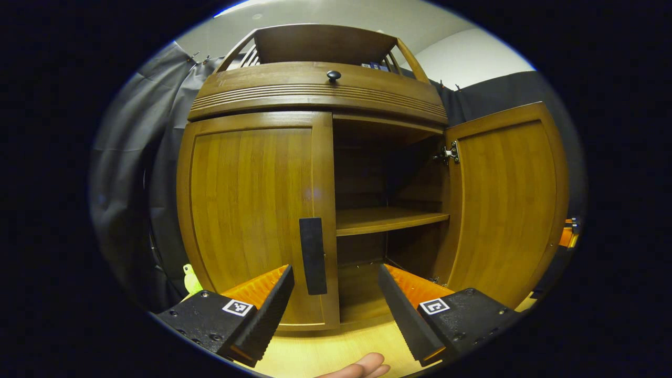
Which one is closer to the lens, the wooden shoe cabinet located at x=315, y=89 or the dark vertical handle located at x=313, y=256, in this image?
the dark vertical handle
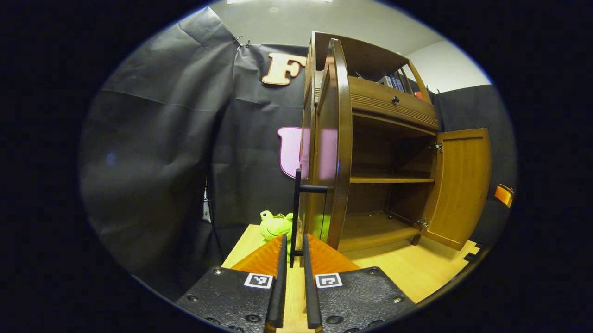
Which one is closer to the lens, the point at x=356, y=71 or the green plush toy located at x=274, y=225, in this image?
the green plush toy located at x=274, y=225
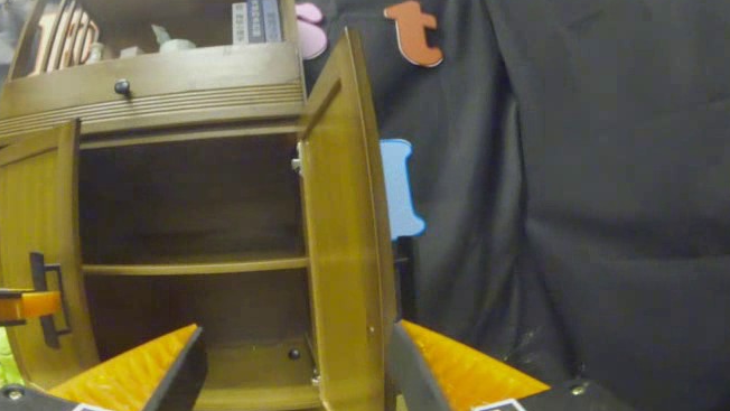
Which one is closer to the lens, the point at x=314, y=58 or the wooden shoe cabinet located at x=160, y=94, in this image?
the wooden shoe cabinet located at x=160, y=94
